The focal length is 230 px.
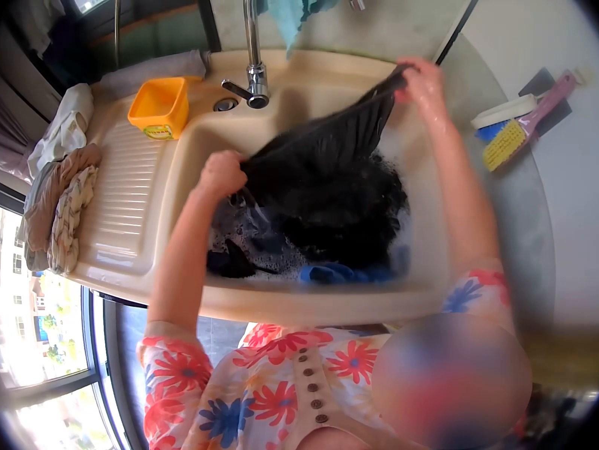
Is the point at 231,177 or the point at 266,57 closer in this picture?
the point at 231,177

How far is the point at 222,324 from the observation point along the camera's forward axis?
3.662 ft

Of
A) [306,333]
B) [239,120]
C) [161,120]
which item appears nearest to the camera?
[306,333]

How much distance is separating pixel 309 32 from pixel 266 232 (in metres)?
0.495

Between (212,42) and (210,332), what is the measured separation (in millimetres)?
1278

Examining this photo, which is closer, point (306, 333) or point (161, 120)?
point (306, 333)

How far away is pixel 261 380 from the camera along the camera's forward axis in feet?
0.686

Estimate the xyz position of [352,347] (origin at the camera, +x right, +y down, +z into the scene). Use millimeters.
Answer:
(66, 151, 252)

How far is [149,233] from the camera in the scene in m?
0.392

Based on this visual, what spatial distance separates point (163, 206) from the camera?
0.403 metres

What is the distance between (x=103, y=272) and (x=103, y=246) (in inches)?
3.06

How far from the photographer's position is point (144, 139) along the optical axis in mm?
471

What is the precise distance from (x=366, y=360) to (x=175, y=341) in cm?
21.7

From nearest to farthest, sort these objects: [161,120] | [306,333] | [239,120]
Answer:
[306,333] < [161,120] < [239,120]

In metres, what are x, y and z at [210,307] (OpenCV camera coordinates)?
(-0.165, 0.154, 0.387)

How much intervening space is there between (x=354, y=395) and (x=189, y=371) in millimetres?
172

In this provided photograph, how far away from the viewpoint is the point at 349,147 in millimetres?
412

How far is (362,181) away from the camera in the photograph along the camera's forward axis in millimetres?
528

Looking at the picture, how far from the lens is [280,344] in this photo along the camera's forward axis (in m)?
0.290

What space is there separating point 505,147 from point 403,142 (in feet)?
1.233

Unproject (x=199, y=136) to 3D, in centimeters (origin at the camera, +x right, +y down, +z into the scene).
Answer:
(-22.0, -19.5, 44.9)

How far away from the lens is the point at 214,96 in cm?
49.4
